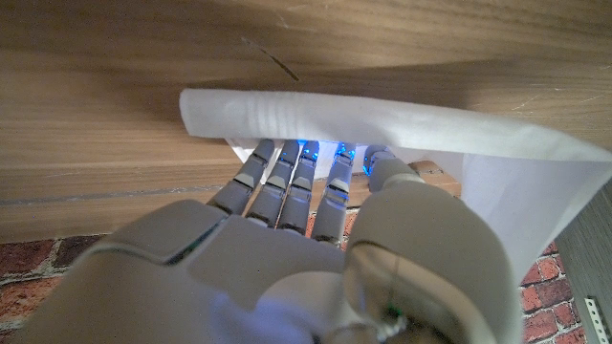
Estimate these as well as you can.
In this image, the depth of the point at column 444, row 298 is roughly 42 mm.
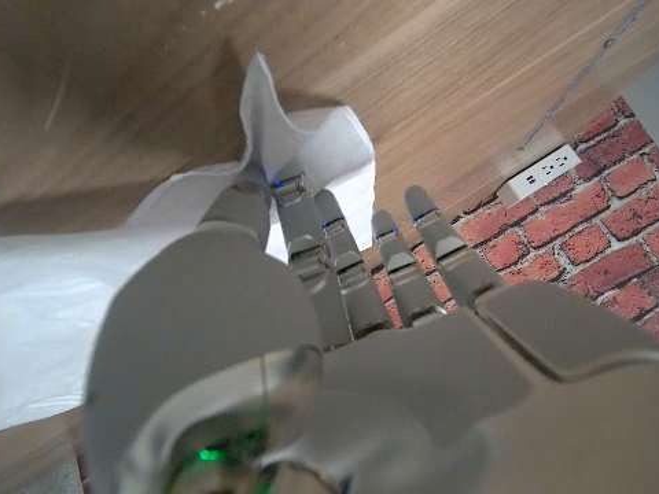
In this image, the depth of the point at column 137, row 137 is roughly 115 mm.
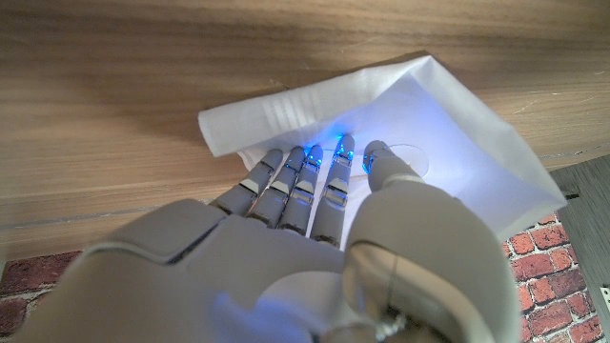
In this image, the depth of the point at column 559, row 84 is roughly 153 mm.
